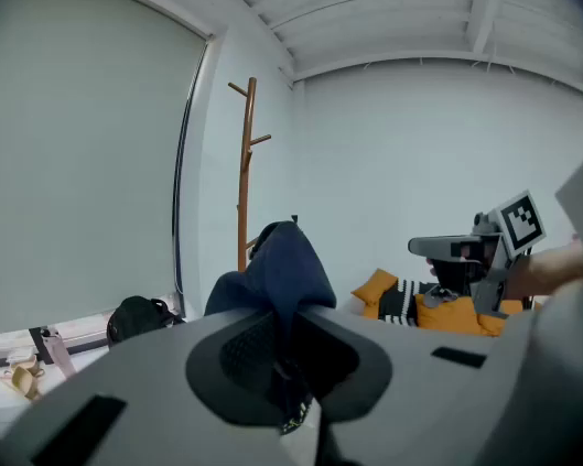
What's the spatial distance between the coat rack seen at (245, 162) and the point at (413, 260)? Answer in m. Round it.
1.39 meters
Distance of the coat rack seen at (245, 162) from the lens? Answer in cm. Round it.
52 centimeters
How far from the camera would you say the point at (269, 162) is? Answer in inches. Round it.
48 inches
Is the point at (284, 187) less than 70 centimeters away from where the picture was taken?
no
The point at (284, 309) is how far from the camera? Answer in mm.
104 millimeters
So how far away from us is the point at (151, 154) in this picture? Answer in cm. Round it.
63 centimeters
